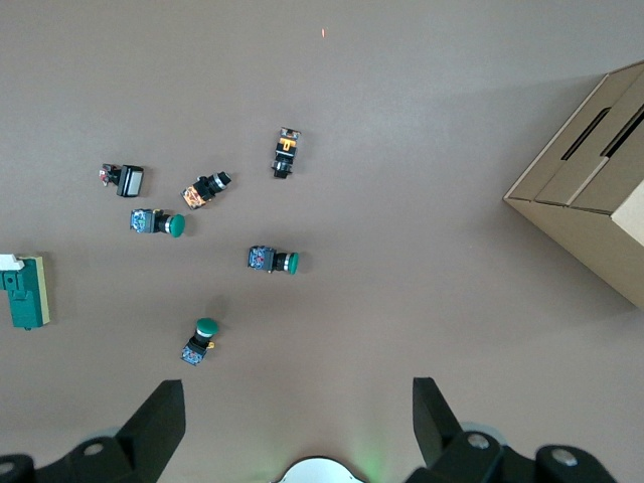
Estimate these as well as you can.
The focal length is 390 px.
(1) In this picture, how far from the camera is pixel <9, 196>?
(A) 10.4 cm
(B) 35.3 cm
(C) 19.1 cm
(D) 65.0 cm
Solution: (D) 65.0 cm
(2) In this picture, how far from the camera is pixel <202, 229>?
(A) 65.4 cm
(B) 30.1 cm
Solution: (A) 65.4 cm
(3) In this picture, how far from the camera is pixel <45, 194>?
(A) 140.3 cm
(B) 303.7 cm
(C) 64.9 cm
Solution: (C) 64.9 cm
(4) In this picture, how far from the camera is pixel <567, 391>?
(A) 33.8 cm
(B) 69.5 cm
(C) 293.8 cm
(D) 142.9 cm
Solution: (B) 69.5 cm
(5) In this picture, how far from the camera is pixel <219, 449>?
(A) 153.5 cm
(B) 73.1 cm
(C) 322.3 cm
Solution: (B) 73.1 cm
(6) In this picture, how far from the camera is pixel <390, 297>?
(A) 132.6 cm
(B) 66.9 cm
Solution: (B) 66.9 cm
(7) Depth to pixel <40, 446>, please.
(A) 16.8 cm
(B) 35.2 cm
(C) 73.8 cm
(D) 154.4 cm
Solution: (C) 73.8 cm
